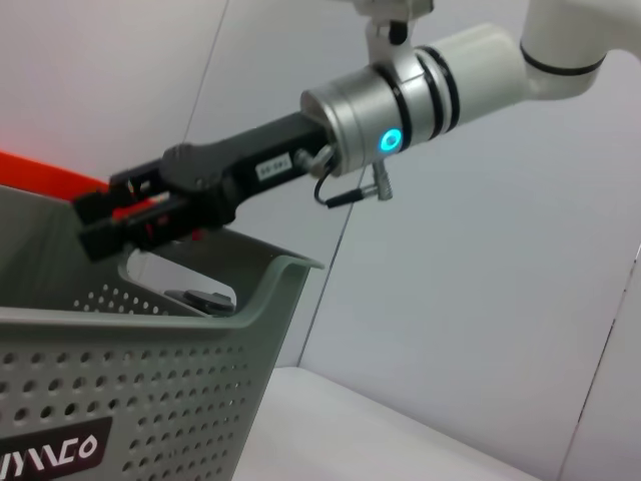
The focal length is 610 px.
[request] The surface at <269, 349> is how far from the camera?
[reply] Approx. 0.343 meters
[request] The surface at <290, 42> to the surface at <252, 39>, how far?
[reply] Approx. 0.066 meters
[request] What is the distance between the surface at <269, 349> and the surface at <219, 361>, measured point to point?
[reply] Approx. 0.047 meters
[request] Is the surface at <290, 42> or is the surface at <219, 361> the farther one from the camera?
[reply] The surface at <290, 42>
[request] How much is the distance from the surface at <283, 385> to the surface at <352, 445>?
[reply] Approx. 0.165 meters
